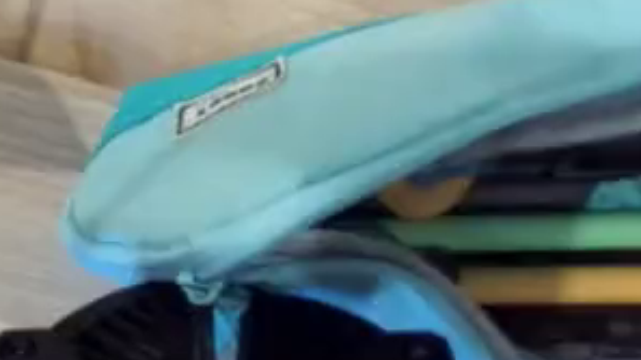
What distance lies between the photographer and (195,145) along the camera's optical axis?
21.2 cm

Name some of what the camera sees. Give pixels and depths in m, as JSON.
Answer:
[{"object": "yellow pen", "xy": [616, 285], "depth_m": 0.224}, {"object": "light blue bag", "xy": [529, 59], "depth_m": 0.200}, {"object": "green pen", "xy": [570, 231], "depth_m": 0.227}]

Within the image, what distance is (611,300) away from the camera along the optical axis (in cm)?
22.5

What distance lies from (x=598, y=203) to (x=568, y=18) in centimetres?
5.5

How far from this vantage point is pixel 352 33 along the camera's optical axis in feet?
0.737

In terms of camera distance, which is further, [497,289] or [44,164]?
[44,164]

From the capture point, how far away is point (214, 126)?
215 millimetres

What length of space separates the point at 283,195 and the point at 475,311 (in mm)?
57

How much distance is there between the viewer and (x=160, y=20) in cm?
26.4

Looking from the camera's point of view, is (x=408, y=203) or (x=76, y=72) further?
(x=76, y=72)

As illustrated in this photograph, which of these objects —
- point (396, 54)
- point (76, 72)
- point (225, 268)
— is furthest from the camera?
point (76, 72)

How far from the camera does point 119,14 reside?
26.6 cm

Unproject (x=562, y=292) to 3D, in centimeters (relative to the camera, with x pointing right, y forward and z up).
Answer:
(6.5, 22.5, -3.1)

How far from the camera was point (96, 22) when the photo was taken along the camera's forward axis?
26.6cm

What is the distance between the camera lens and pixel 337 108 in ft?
0.668

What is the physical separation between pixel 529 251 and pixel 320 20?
9.7 cm

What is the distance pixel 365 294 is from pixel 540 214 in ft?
0.207

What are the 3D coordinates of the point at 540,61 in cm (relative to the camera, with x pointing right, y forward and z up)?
(5.2, 20.0, 2.8)
